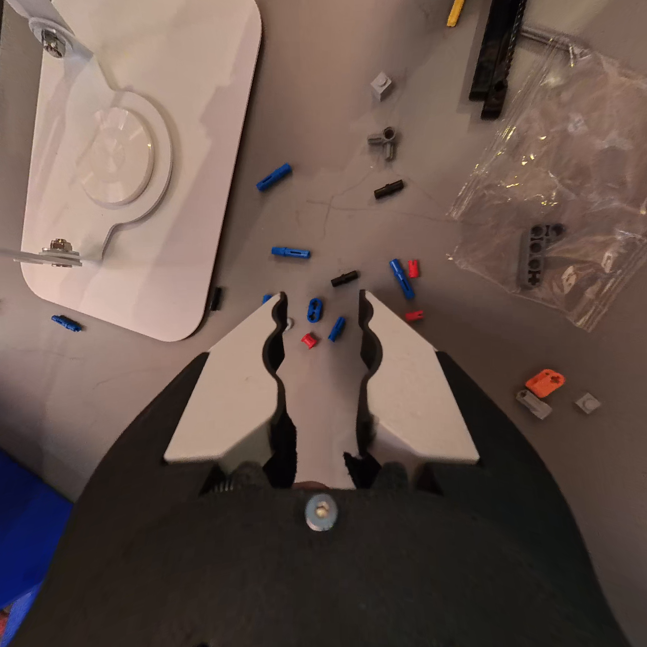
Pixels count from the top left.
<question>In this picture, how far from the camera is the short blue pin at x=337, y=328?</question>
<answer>Close to 16.3 cm.</answer>
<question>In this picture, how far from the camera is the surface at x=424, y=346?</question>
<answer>Close to 9.5 cm.</answer>
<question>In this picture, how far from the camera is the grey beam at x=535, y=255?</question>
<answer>Close to 13.7 cm.</answer>
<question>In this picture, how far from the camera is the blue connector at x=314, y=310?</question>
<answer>Close to 16.7 cm.</answer>
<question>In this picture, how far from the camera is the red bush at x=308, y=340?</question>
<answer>Close to 16.7 cm.</answer>
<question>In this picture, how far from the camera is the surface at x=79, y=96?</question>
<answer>Close to 18.8 cm.</answer>
